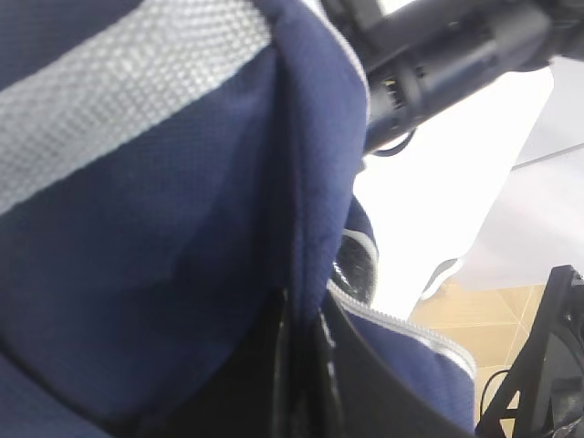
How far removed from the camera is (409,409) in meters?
0.067

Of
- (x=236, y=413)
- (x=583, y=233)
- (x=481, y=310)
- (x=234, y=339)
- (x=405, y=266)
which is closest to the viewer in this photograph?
(x=236, y=413)

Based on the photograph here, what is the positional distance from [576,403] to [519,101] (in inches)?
14.86

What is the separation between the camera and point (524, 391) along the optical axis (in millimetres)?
520

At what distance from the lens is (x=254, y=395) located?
2.79 inches

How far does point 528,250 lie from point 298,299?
1.241 meters

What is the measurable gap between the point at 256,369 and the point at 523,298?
1.910 m

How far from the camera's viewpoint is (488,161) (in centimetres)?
53.2

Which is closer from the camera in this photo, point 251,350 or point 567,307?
point 251,350

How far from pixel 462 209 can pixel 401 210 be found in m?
0.093

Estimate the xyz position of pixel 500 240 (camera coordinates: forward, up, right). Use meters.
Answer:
(1.211, -0.097, 0.559)

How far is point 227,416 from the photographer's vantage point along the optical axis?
0.065m

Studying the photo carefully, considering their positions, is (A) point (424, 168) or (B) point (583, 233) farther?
(B) point (583, 233)

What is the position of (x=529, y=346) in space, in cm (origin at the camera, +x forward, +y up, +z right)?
(53.1, -16.6, 27.9)

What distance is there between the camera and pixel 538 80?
64.9 cm

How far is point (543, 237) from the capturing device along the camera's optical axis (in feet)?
3.636

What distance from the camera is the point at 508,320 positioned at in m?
1.662

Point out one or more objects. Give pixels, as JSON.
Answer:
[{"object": "navy fabric", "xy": [182, 228]}]
